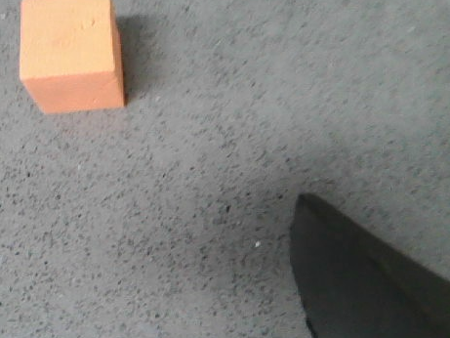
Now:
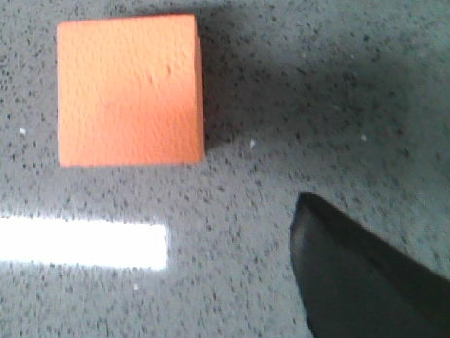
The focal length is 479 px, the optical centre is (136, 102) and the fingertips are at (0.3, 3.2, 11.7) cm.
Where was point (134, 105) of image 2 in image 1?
[71, 41]
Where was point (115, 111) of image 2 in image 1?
[59, 45]
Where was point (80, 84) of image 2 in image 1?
[36, 30]
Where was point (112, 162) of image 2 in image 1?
[56, 74]
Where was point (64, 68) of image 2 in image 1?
[25, 22]
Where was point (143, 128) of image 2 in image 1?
[77, 54]
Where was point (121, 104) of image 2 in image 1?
[62, 41]
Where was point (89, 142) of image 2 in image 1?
[40, 63]
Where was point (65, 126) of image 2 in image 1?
[25, 55]
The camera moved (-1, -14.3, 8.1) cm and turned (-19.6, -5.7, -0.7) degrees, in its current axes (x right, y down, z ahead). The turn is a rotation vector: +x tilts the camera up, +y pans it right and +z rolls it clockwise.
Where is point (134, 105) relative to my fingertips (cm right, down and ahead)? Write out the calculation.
Match in image 1: (71, 41)
Lens distortion: small
With the camera's turn undone = (71, 41) rotated by (19.6, 5.7, 0.7) degrees = (117, -140)
Shift in y = -140 - 105 = -245 px
Pixels from centre = -140 - 102 = -242 px
Depth = (focal length · move down - pixels from centre · move ahead) / shift = (479 · (-14.3) - (-242) · 8.1) / (-245) = (-6849.7 - (-1960.2)) / (-245) = -4889.5 / (-245) = 20.0 cm
Right of the camera = (x - centre x) · depth / focal length = (134 - 136) · 20.0 / 479 = -0.1 cm
Down from the camera = (y - centre y) · depth / focal length = (105 - 102) · 20.0 / 479 = 0.1 cm
From the fingertips = (right, down, depth) - fingertips = (-0.1, 0.1, 20.0) - (0.3, 3.2, 11.7) = (-0.4, -3.1, 8.3) cm
Would the fingertips close on that exact spot? no
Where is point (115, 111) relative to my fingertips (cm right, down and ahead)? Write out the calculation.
Match in image 1: (59, 45)
Lens distortion: small
With the camera's turn undone = (59, 45) rotated by (19.6, 5.7, 0.7) degrees = (104, -135)
Shift in y = -135 - 111 = -246 px
Pixels from centre = -135 - 102 = -237 px
Depth = (focal length · move down - pixels from centre · move ahead) / shift = (479 · (-14.3) - (-237) · 8.1) / (-246) = (-6849.7 - (-1919.7)) / (-246) = -4930 / (-246) = 20.0 cm
Right of the camera = (x - centre x) · depth / focal length = (115 - 136) · 20.0 / 479 = -0.9 cm
Down from the camera = (y - centre y) · depth / focal length = (111 - 102) · 20.0 / 479 = 0.4 cm
From the fingertips = (right, down, depth) - fingertips = (-0.9, 0.4, 20.0) - (0.3, 3.2, 11.7) = (-1.2, -2.8, 8.3) cm
Would the fingertips close on that exact spot? no
